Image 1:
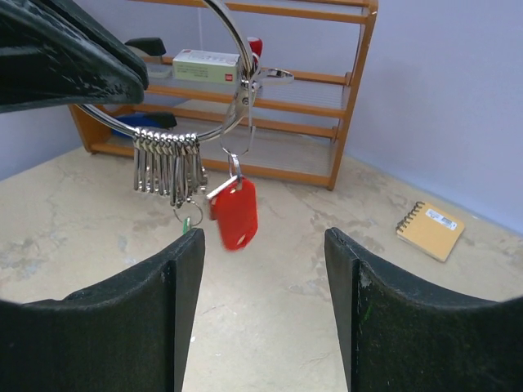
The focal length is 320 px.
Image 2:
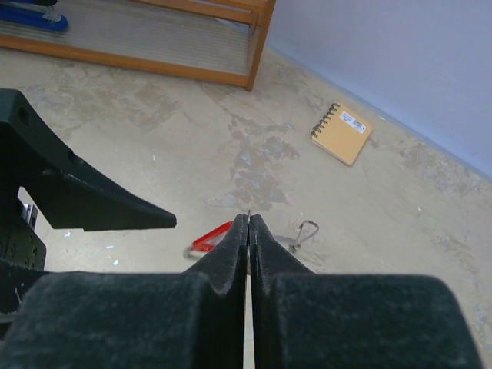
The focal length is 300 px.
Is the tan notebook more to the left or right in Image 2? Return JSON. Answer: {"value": "right"}
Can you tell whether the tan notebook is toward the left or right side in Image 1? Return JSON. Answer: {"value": "right"}
